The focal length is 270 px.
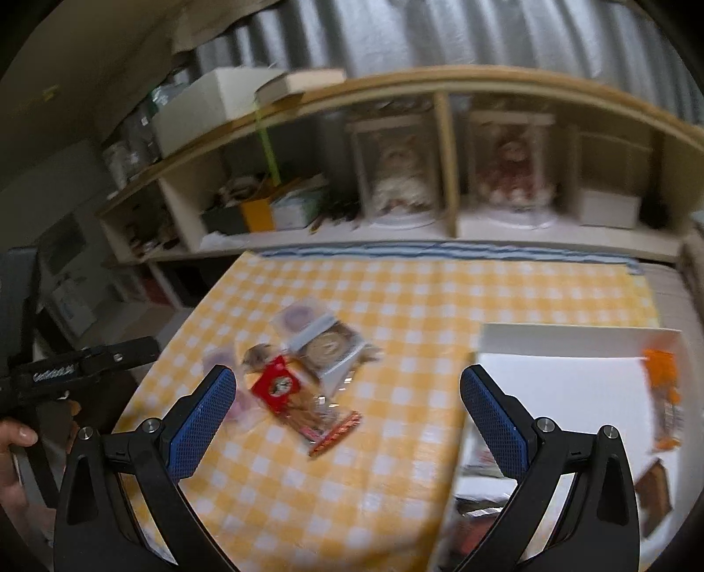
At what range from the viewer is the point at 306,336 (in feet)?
1.000

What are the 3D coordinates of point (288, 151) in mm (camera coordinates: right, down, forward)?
(-164, -392, 688)

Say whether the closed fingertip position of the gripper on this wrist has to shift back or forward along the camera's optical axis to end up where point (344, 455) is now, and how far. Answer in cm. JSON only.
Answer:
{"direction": "forward", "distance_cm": 9.2}

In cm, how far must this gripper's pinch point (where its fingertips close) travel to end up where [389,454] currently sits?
14.6

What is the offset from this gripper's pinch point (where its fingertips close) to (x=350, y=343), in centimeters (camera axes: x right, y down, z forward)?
(0.3, 2.0, 15.6)

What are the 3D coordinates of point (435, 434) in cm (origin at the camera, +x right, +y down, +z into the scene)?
(8.2, 13.4, 21.7)

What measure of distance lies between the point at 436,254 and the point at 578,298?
226mm

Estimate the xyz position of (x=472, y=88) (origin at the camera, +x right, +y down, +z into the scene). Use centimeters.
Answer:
(17.3, -27.7, 26.9)

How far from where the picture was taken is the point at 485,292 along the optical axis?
32.0cm

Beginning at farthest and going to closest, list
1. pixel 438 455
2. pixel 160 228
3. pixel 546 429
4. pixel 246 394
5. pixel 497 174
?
1. pixel 160 228
2. pixel 497 174
3. pixel 246 394
4. pixel 438 455
5. pixel 546 429

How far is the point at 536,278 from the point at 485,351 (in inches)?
5.62

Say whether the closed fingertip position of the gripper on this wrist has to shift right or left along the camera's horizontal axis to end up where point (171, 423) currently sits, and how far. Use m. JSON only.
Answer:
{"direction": "left", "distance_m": 0.056}

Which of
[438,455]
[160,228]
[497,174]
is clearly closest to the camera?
[438,455]

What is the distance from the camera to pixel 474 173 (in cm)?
44.9

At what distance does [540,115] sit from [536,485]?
1.621 feet

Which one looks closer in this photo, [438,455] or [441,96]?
[438,455]

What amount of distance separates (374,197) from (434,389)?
37.0 centimetres

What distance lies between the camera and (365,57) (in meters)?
0.478

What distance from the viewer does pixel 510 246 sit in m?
0.369

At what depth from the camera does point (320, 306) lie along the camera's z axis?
37.5 cm

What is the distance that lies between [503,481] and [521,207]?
1.417 feet

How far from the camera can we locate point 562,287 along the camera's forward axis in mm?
281

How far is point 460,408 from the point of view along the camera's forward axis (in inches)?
8.99

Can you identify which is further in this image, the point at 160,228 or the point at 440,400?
the point at 160,228

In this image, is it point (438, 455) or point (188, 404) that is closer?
point (188, 404)

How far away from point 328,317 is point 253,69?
1.713ft

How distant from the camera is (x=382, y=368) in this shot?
0.286 m
